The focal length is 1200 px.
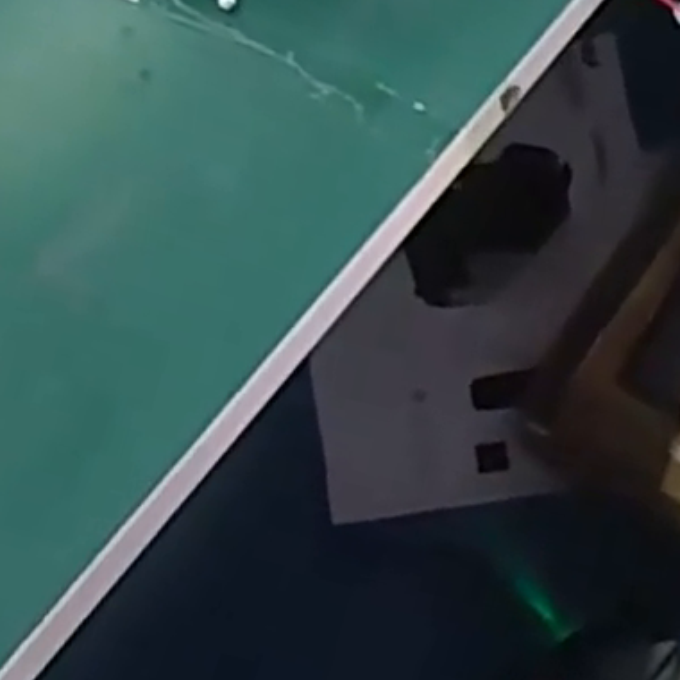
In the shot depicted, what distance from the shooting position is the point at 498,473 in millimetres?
1229

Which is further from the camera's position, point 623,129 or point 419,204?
point 623,129

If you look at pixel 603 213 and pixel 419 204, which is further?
pixel 603 213

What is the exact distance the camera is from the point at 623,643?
1086 millimetres

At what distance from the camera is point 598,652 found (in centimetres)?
108.7

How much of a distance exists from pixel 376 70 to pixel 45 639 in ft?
0.821

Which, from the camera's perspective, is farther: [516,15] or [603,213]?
[603,213]

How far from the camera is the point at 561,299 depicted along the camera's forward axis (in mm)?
1337

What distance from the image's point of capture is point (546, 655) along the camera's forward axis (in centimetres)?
108.4

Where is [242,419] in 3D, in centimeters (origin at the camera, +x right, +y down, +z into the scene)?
(-3.4, 2.8, 44.4)

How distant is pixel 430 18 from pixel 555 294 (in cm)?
85.8

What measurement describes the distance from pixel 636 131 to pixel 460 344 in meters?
0.330

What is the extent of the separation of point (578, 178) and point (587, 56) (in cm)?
15.8

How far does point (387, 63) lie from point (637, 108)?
3.112 ft

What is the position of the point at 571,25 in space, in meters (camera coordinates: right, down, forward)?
(0.100, -0.136, 0.501)

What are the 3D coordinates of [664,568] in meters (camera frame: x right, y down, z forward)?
(0.300, 0.211, 1.099)

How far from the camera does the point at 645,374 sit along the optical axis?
3.075 ft

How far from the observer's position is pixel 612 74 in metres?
1.390

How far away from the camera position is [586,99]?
1.376m

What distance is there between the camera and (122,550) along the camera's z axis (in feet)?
1.400

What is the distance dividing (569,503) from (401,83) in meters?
0.687
